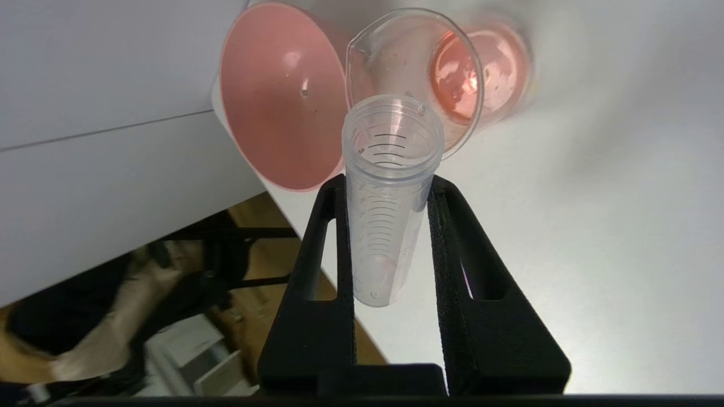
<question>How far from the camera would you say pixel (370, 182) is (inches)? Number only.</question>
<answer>4.4</answer>
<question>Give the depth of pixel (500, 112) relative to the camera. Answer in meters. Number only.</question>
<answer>0.270</answer>
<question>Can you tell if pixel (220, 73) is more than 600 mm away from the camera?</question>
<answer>No.</answer>
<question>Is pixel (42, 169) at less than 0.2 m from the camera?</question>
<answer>No.</answer>
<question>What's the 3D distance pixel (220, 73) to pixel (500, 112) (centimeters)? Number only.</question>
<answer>24.0</answer>
